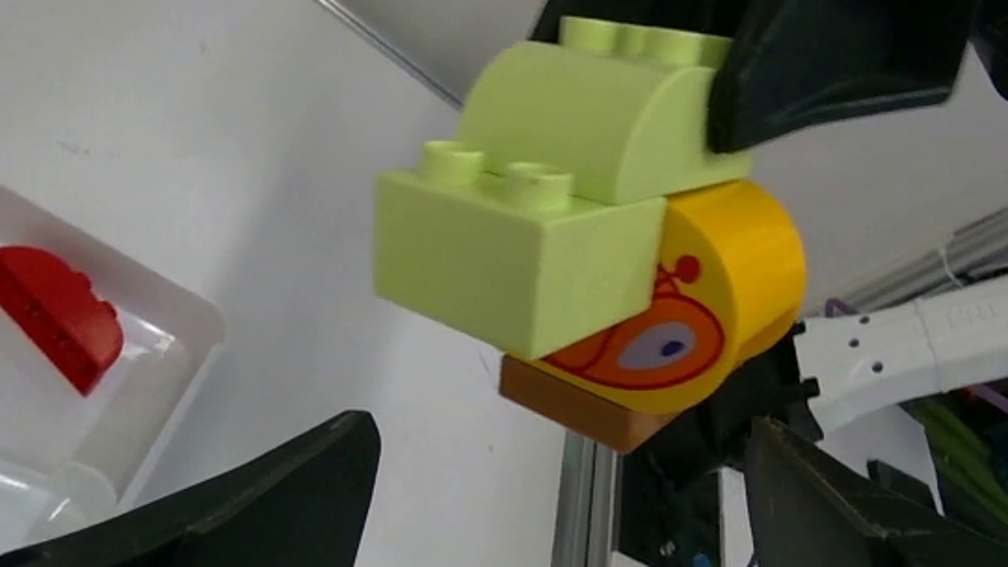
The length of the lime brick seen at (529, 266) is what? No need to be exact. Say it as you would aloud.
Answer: four centimetres
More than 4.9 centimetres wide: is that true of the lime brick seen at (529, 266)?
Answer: no
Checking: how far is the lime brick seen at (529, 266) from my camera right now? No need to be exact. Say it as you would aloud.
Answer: nine centimetres
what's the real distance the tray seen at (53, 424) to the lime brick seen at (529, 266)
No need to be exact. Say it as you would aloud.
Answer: thirty-one centimetres
